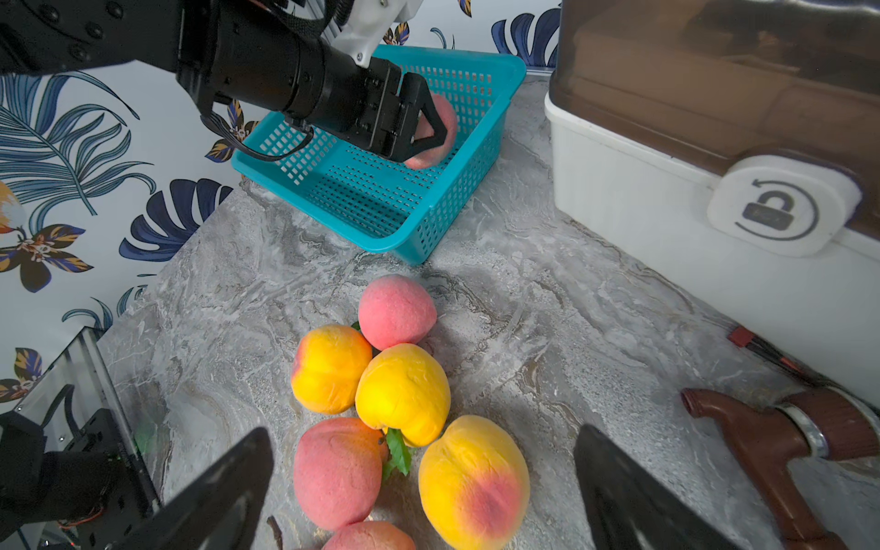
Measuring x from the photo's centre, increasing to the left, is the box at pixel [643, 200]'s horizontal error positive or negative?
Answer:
Negative.
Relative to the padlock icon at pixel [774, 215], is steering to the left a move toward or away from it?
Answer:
Away from.
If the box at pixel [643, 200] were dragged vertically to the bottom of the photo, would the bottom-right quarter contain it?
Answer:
Yes.
